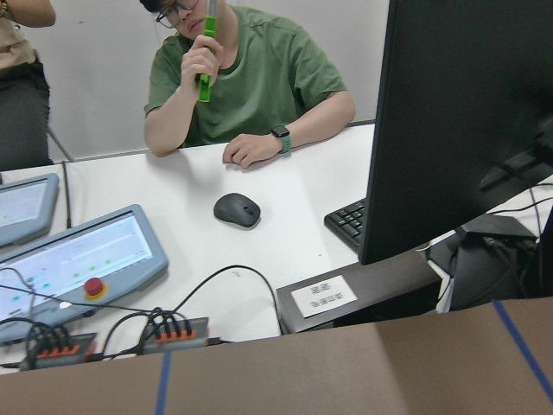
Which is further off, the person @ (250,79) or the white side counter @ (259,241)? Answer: The person
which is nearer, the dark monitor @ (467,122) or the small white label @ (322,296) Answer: The dark monitor
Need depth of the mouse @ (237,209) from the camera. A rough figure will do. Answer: 0.80 meters
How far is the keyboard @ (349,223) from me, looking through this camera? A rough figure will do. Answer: 0.75 meters
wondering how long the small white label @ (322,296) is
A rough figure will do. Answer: 0.08 meters
